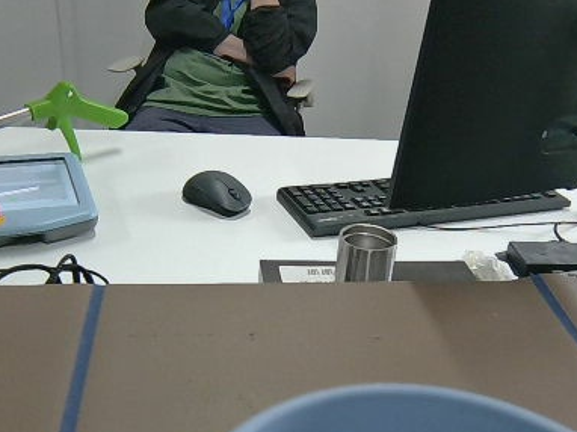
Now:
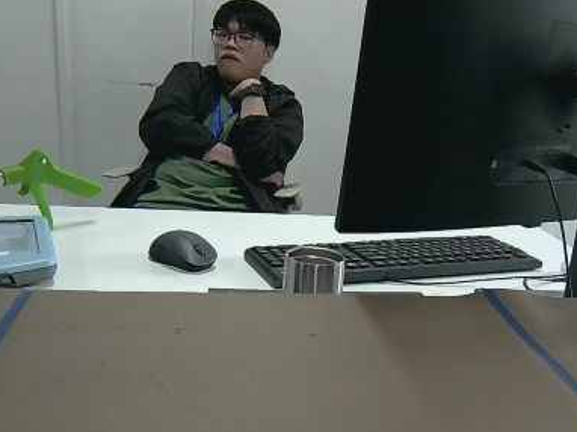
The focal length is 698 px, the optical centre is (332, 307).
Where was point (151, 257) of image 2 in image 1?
[185, 198]
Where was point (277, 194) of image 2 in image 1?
[289, 93]
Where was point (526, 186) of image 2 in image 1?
[573, 152]
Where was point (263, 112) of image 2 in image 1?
[275, 1]
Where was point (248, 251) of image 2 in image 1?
[281, 191]
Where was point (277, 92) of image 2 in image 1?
out of view
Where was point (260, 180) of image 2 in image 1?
[272, 76]
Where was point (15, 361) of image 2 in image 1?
[110, 381]
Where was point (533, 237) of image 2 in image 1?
hidden
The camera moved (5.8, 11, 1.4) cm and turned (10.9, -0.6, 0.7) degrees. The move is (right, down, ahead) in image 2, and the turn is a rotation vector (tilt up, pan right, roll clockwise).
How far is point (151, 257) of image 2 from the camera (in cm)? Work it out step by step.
In image 1: (185, 198)
Lens distortion: small
Corrected for the turn = (185, 198) rotated by (-10.9, 0.6, -0.7) degrees = (194, 333)
Disparity in y = 333 − 257 = 76 px
Pixels from centre = 333 − 307 = 26 px
Depth = (focal length × move down − pixels from centre × move ahead) ÷ disparity = (698 × 11 − 26 × 1.4) ÷ 76 = (7678 − 36.4) ÷ 76 = 7641.6 ÷ 76 = 100.5 cm
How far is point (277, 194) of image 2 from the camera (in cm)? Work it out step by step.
In image 1: (289, 93)
Lens distortion: small
Corrected for the turn = (289, 93) rotated by (-10.9, 0.6, -0.7) degrees = (296, 232)
Disparity in y = 232 − 194 = 38 px
Pixels from centre = 232 − 307 = -75 px
Depth = (focal length × move down − pixels from centre × move ahead) ÷ disparity = (698 × 11 − (-75) × 1.4) ÷ 38 = (7678 − (-105)) ÷ 38 = 7783 ÷ 38 = 204.8 cm
